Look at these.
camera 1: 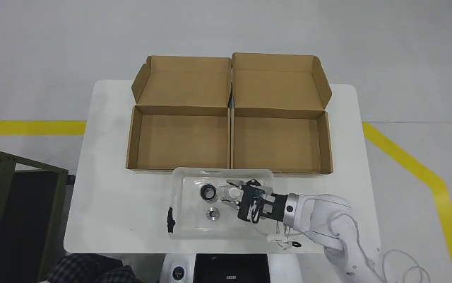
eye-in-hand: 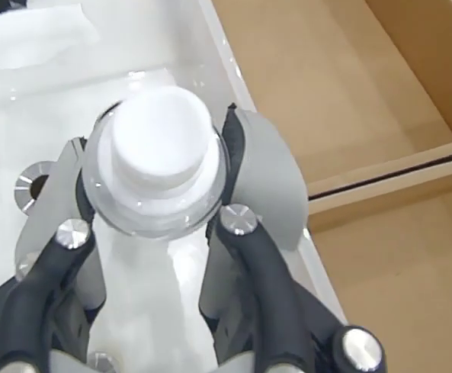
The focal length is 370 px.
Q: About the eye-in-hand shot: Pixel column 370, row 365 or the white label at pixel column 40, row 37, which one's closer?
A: pixel column 370, row 365
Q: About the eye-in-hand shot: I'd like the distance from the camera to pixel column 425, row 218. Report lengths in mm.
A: around 310 mm
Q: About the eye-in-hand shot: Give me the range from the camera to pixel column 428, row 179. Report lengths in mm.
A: around 245 mm
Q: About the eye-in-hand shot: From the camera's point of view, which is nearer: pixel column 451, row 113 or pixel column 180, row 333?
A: pixel column 180, row 333
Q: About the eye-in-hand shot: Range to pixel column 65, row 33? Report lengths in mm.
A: around 239 mm
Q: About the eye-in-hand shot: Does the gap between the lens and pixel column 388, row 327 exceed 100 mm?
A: yes
